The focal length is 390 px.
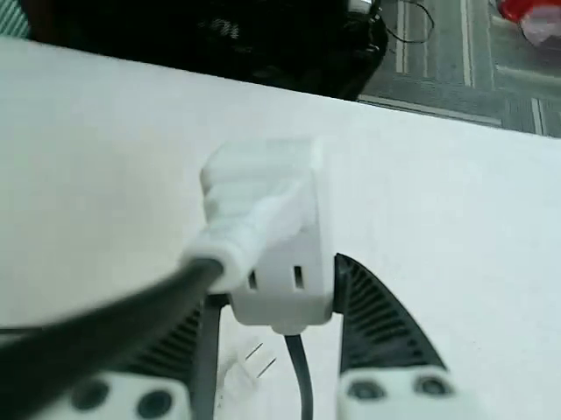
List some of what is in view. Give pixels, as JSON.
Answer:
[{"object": "white socket block", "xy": [273, 302]}, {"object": "thick black cord", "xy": [106, 325]}]

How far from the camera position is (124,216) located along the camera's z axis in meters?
0.288

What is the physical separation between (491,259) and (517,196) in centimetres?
6.9

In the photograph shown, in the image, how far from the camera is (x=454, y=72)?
4.700 ft

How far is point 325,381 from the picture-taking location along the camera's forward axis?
26.3 cm

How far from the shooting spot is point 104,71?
1.089ft

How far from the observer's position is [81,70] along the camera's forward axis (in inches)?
12.95

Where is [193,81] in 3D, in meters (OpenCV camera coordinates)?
(-0.083, -0.111, 0.343)

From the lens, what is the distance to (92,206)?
0.943 feet

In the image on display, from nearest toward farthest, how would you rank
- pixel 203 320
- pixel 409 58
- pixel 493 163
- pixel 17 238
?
pixel 203 320 < pixel 17 238 < pixel 493 163 < pixel 409 58

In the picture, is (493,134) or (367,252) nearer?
(367,252)

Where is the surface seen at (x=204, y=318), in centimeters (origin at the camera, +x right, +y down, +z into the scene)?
(-2.1, 2.7, 9.9)

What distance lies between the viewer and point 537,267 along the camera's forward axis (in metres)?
0.319

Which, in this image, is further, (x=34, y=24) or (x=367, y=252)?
(x=34, y=24)

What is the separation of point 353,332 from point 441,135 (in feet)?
1.007

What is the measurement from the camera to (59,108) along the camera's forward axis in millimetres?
313

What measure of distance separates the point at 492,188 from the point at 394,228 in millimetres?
102

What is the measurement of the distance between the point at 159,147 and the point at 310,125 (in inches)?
4.98
